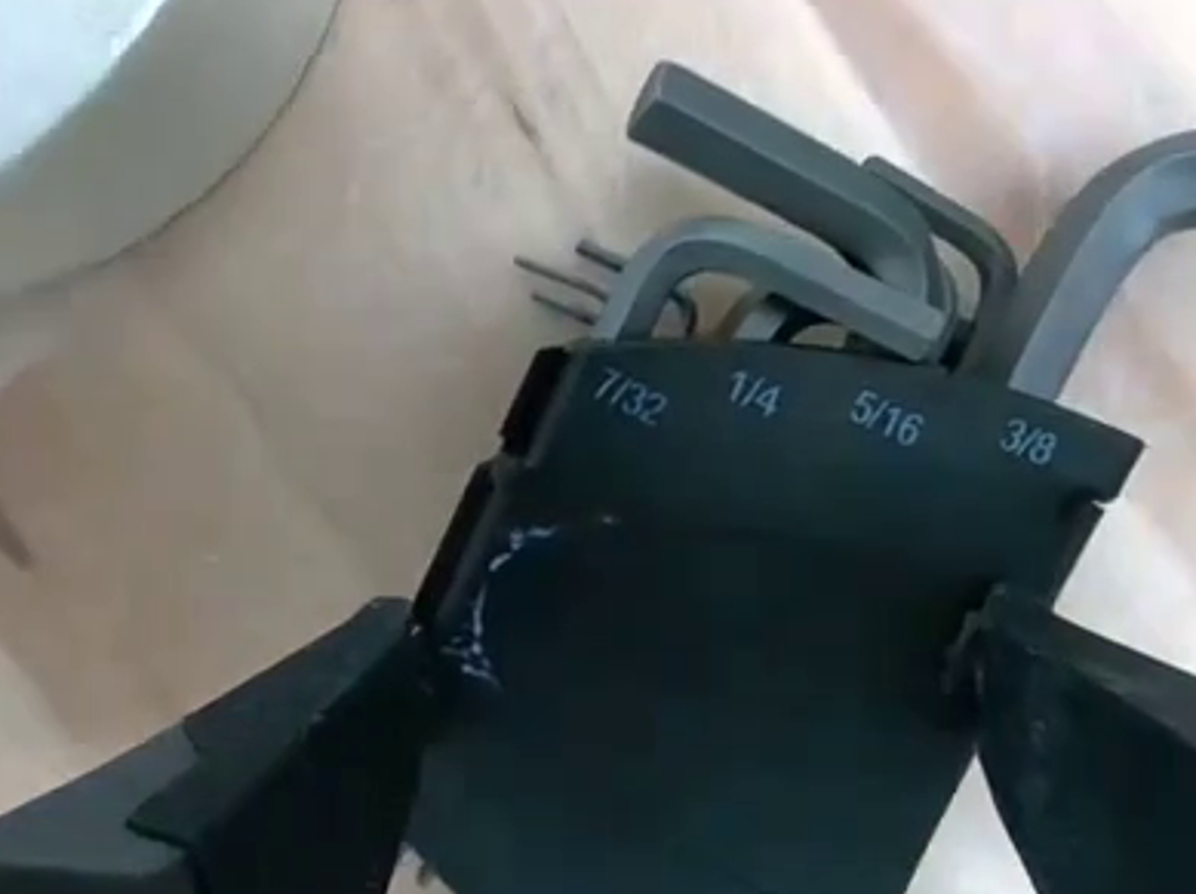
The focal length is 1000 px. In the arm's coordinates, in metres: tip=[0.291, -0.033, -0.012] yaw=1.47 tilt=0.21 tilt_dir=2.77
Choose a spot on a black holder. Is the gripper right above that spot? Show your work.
Black holder: pixel (767, 615)
Where the gripper would land: (710, 643)
Gap right in the image ≈ 0.003 m
Gap up in the image ≈ 0.006 m
Image right, in the arm's axes = (cos(yaw), sin(yaw)) = (cos(1.47), sin(1.47)) = (0.101, 0.995)
Image up, in the arm's axes = (-sin(yaw), cos(yaw)) = (-0.995, 0.101)
Move = gap right × image right + gap up × image up = 0.003 × (0.101, 0.995) + 0.006 × (-0.995, 0.101) = (-0.006, 0.004) m
Target = tip + move = (0.291, -0.033) + (-0.006, 0.004) = (0.285, -0.029) m
Distance to move = √((-0.006)² + 0.004²) = 0.007 m
Lined up (within 0.02 m)? 0.007 < 0.02, so yes
